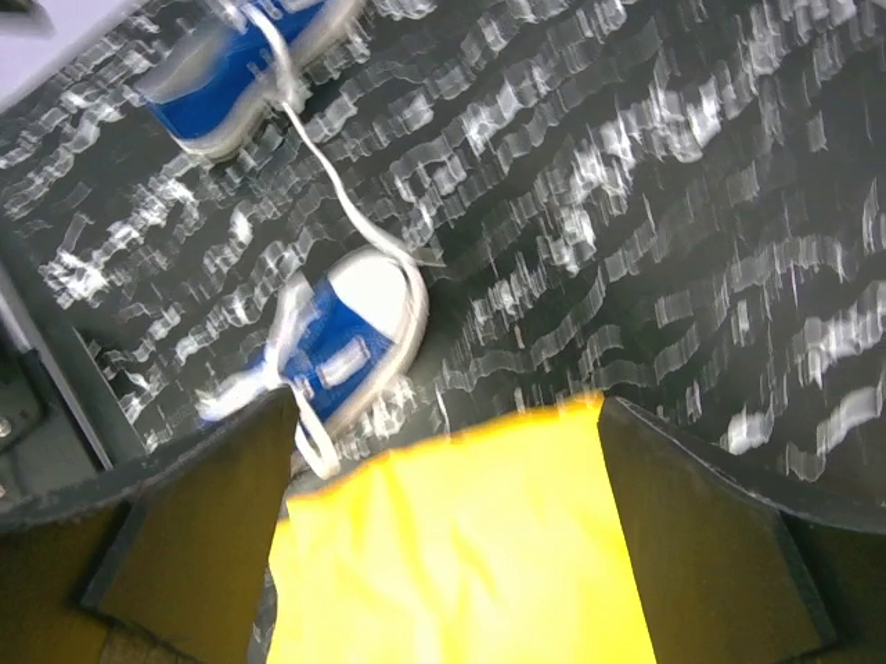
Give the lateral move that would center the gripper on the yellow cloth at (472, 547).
Right by 1.8 cm
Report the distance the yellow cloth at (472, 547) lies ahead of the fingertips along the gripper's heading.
4.1 cm
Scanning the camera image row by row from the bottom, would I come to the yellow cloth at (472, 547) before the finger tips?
Yes
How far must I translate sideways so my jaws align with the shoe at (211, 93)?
Left by 20.2 cm
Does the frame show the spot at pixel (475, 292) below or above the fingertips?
Above
